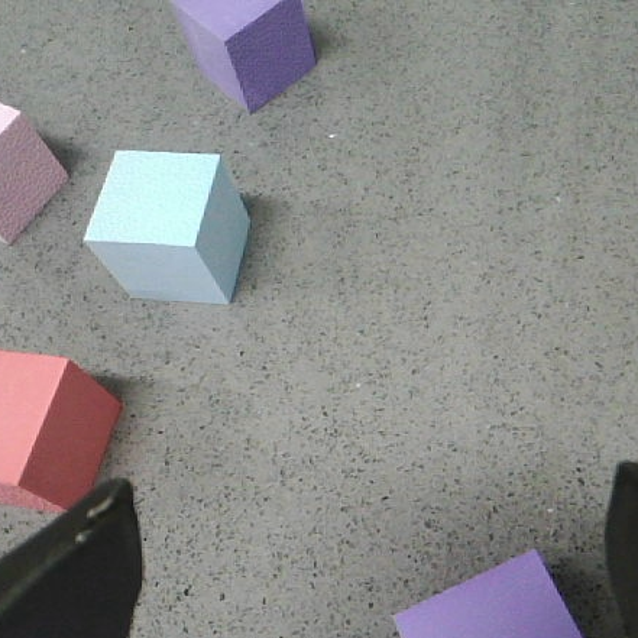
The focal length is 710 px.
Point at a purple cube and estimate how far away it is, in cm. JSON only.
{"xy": [249, 44], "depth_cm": 43.8}
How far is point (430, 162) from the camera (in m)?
0.443
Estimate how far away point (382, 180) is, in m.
0.441
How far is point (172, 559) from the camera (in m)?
0.347
